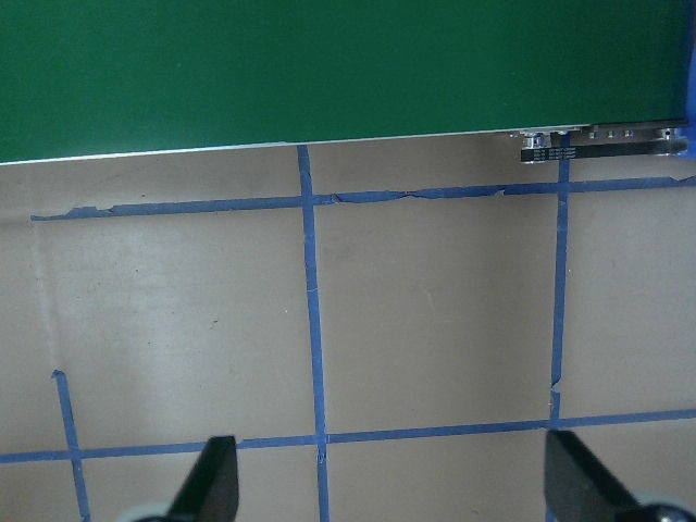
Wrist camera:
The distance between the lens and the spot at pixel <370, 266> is 48.0 cm.
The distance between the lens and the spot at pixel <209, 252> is 47.1 cm.
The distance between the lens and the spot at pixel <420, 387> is 50.7 cm.
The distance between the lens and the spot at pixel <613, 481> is 11.6 cm.
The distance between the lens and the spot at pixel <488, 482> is 53.1 cm.
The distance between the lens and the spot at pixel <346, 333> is 49.2 cm.
